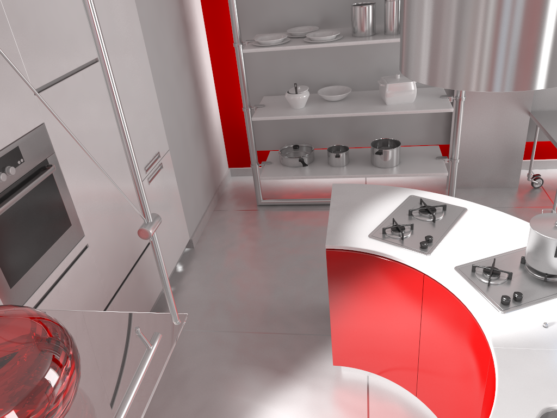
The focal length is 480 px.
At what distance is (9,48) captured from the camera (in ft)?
6.28

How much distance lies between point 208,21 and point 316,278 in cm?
246

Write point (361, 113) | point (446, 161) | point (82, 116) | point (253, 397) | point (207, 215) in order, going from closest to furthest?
point (82, 116) → point (253, 397) → point (361, 113) → point (446, 161) → point (207, 215)

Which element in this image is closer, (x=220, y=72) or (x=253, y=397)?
(x=253, y=397)

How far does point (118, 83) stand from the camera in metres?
2.76

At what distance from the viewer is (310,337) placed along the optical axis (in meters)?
2.92

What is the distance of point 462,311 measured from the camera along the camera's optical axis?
1836mm

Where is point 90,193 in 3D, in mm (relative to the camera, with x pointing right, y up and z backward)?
(-961, 79, -2466)

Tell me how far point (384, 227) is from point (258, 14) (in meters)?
2.37

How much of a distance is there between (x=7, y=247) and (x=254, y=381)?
4.78ft

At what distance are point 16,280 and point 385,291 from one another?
1568 millimetres

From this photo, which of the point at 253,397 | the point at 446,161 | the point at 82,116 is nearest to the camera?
the point at 82,116

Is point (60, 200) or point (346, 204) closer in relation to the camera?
point (60, 200)

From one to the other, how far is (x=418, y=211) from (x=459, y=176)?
211 centimetres

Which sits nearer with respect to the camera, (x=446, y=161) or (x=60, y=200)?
(x=60, y=200)

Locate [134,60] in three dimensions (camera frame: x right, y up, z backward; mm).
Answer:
(-881, 908, -2954)

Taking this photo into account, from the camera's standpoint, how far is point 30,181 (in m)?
2.03

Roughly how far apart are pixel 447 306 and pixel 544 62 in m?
0.97

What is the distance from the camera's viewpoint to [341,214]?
2.42 m

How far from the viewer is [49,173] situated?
2.09 metres

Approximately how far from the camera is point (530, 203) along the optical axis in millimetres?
3959

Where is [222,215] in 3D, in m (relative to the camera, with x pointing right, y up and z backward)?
(-0.50, -0.06, -4.30)

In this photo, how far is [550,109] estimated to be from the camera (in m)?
3.89
